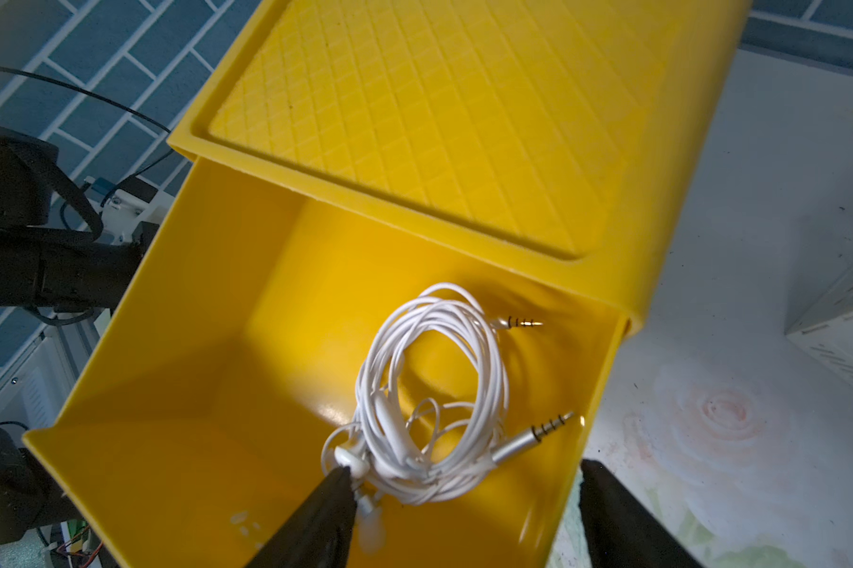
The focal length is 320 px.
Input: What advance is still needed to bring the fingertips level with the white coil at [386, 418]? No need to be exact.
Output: around 3 centimeters
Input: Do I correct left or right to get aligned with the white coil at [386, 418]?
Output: left
